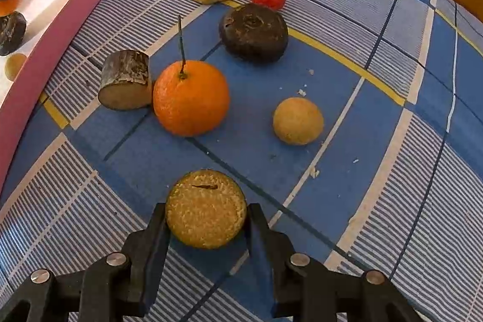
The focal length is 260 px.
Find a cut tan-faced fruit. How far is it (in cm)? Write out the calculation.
Pixel: (204, 203)
Edges: (170, 191), (241, 227)
Span in pixels = sqrt((241 - 170)**2 + (227 - 191)**2) = 80 px
Real span ~ 3.3 cm
Distance from the camera = focal length * real span / span in pixels = 260 * 3.3 / 80 = 10.7 cm
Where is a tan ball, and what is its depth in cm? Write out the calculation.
Pixel: (297, 118)
Edges: (298, 96), (298, 144)
Span in pixels = 144 - 96 = 48 px
Real span ~ 2.5 cm
Distance from the camera = focal length * real span / span in pixels = 260 * 2.5 / 48 = 13.5 cm
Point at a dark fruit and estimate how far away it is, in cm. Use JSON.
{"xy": [253, 32], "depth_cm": 14.6}
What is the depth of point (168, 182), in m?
0.137
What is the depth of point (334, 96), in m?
0.146
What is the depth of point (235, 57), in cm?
16.5
